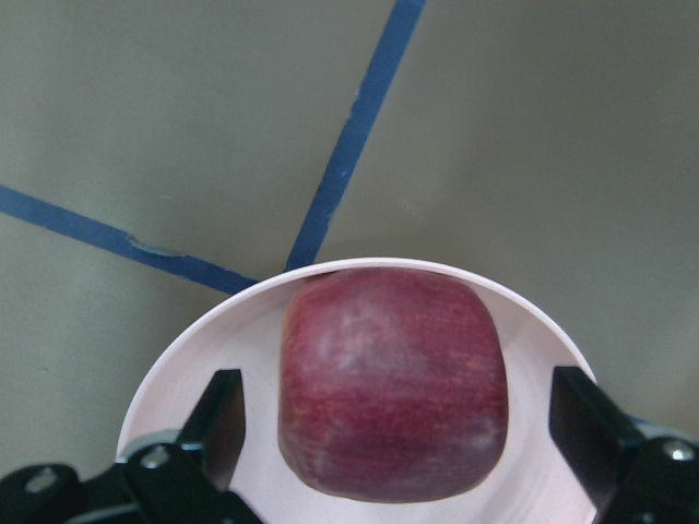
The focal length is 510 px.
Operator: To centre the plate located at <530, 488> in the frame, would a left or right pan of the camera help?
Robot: right
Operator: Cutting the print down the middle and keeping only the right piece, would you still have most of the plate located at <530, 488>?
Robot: yes
